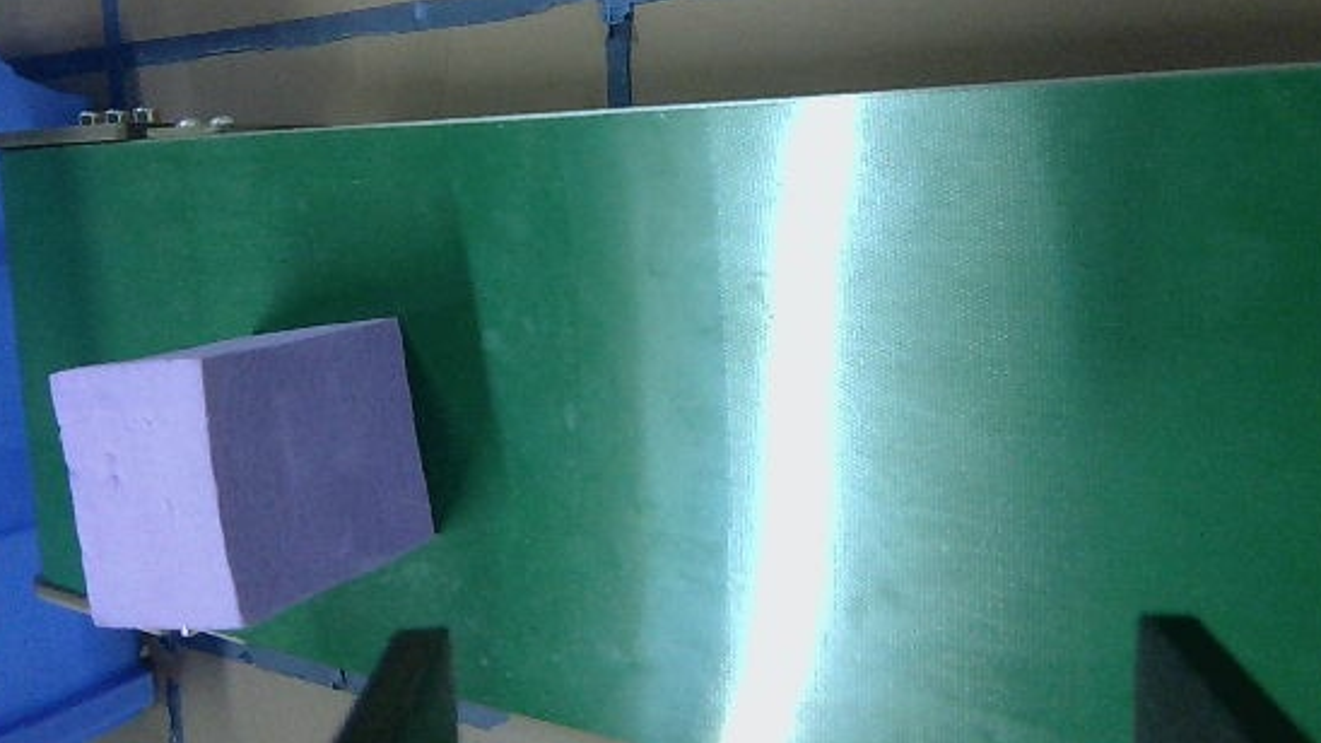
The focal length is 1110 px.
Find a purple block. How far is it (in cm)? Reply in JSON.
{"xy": [244, 466], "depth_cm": 24.4}
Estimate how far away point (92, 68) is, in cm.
45.2
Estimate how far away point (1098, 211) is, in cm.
20.4
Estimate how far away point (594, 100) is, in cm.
33.5
